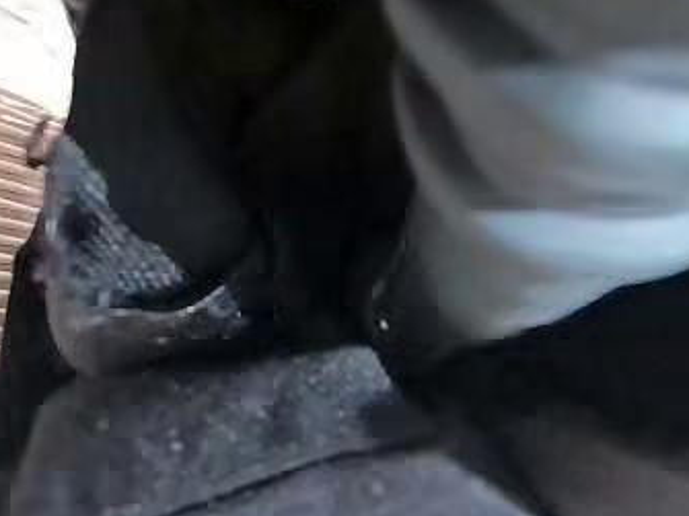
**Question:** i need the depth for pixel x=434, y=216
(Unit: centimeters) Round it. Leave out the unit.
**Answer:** 9

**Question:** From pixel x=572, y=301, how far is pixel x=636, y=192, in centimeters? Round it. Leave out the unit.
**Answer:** 2

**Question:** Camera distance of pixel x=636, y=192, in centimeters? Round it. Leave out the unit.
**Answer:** 7

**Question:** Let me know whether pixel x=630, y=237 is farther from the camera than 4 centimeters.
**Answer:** Yes.

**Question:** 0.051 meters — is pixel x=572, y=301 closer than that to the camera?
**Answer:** No.

